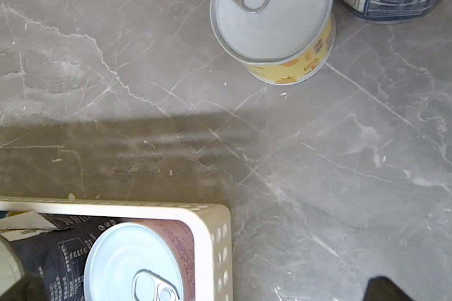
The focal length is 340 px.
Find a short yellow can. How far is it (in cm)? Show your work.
Position in the image: (273, 22)
Opposite edges: (211, 17), (331, 7)
Size in the image = √((331 - 211)² + (17 - 7)²) = 120 px
Actual size ≈ 7.4 cm
Depth = focal length × actual size / size in the image = 340 × 7.4 / 120 = 21.0 cm
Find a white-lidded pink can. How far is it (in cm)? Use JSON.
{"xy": [139, 267], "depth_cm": 22.1}
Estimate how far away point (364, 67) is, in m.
0.24
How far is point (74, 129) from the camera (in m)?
0.33
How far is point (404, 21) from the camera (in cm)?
23.4
